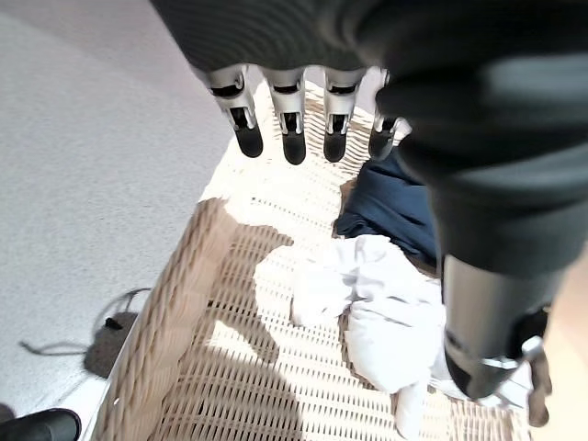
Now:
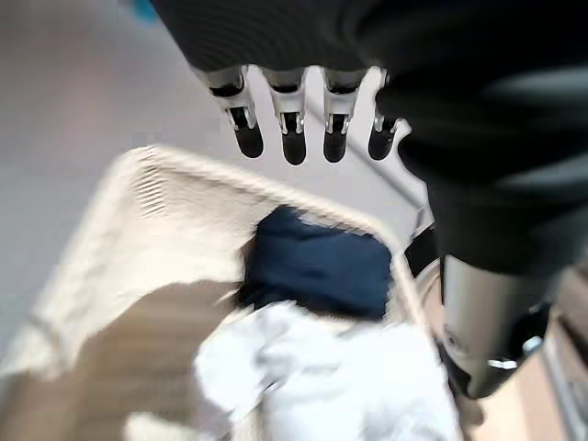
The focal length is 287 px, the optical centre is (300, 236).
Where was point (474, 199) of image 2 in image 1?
on the gripper
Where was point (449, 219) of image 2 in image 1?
on the gripper
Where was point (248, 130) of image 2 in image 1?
on the gripper
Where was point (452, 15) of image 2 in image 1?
on the gripper
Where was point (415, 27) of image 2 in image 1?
on the gripper
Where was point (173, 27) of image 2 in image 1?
on the gripper
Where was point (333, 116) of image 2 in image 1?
on the gripper
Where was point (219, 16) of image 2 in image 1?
on the gripper
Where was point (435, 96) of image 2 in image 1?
on the gripper
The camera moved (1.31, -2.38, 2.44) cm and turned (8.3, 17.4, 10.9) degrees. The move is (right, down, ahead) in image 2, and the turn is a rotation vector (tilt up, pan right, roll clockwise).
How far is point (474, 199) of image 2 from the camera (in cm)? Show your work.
Same point in image 1: it moves with the camera, so can't triangulate
Estimated depth: about 5.7 cm
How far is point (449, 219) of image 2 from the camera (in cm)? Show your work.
Same point in image 1: it moves with the camera, so can't triangulate
Estimated depth: about 6.5 cm
